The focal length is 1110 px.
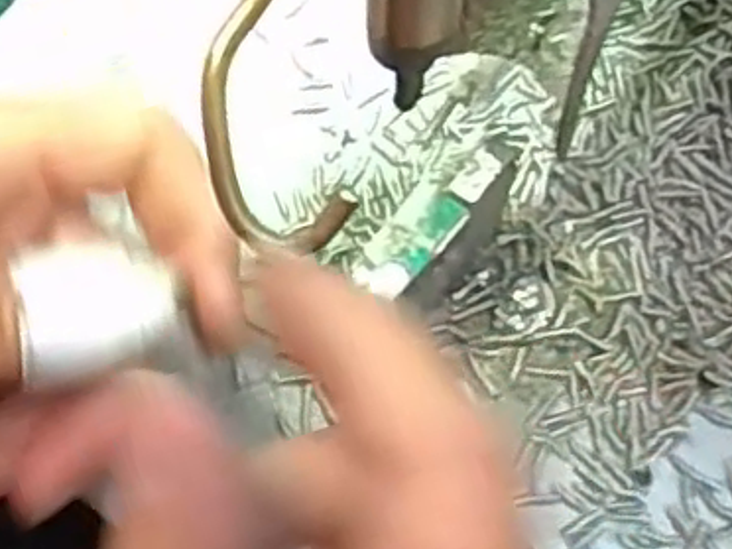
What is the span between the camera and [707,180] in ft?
0.79

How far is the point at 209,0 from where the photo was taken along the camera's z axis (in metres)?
0.28

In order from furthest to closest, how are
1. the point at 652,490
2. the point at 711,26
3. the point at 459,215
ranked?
the point at 711,26 > the point at 652,490 > the point at 459,215

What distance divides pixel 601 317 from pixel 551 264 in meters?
0.01

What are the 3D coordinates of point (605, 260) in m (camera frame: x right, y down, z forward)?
(0.050, -0.003, 0.236)

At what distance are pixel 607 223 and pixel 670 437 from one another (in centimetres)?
4.7

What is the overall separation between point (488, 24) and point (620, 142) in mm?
80

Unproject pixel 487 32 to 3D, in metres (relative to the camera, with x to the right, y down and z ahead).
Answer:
(0.019, -0.038, 0.175)

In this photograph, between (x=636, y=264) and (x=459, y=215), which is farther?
(x=636, y=264)

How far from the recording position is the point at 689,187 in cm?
24.1

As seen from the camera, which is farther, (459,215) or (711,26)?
(711,26)

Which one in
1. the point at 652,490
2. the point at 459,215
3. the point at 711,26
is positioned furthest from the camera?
the point at 711,26

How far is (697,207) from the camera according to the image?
0.24 metres

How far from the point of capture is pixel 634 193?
0.24 m

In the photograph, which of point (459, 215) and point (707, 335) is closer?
point (459, 215)

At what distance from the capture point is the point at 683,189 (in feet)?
0.79

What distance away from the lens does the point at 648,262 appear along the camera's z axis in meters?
0.24

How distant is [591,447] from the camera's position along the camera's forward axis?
0.22 m

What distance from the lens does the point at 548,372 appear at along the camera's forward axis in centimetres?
22.8

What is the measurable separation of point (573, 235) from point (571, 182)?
1.2 cm

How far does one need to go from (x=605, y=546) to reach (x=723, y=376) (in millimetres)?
42

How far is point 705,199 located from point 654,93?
1.07 inches

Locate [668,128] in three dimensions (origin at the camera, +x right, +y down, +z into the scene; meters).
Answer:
(0.065, -0.031, 0.246)
